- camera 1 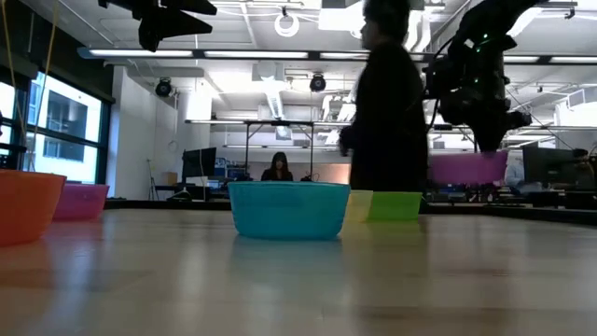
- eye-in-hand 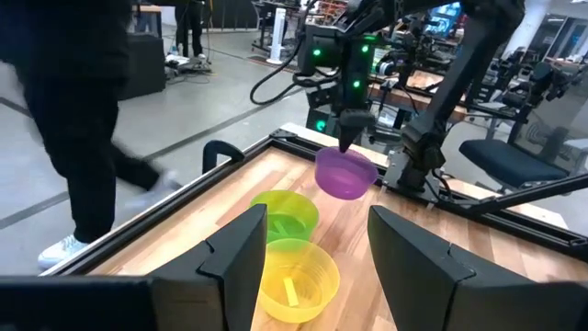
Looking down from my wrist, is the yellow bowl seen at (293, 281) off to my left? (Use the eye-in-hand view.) Yes
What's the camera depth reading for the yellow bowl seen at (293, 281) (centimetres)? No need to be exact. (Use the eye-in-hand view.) 43 centimeters
